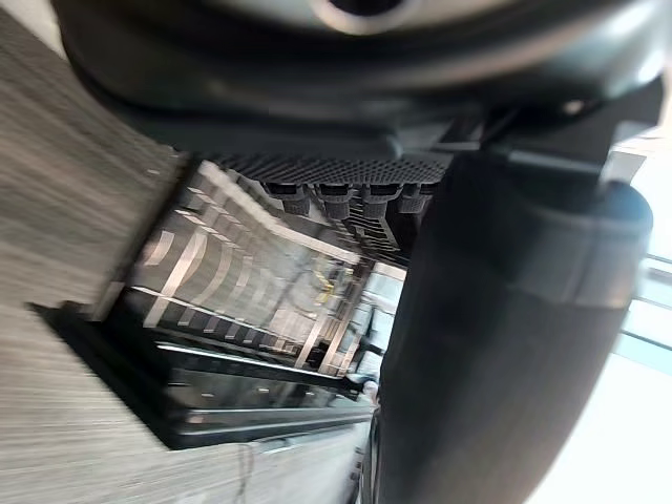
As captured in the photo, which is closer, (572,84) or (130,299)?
(572,84)

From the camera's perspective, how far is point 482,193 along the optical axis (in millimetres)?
48

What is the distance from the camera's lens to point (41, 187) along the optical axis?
533 mm

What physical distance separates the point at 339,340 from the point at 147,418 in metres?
0.46

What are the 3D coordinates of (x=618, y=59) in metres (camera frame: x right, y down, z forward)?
(0.031, -0.025, 0.036)

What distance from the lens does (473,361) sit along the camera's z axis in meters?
0.05

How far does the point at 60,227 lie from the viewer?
0.58m

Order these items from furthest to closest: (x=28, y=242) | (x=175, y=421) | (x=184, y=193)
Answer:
(x=28, y=242) > (x=184, y=193) > (x=175, y=421)

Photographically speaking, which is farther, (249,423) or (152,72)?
(249,423)

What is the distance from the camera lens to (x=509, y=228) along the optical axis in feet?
0.15

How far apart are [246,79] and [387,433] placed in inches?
2.81

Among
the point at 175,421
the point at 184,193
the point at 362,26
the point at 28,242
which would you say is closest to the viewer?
the point at 362,26

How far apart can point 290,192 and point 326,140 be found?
0.07 m

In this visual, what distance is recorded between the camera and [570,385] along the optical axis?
0.05 meters

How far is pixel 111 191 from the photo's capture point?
631 millimetres

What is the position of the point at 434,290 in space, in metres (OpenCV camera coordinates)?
(0.015, 0.004, 0.056)

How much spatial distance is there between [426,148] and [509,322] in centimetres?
3.1

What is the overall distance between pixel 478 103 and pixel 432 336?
3.8 centimetres

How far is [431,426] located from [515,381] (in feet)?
0.06

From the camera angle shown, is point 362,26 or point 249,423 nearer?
point 362,26

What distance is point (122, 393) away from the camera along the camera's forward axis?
0.22 m

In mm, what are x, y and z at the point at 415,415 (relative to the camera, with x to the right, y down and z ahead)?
(12, 28, 60)

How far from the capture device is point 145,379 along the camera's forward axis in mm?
225
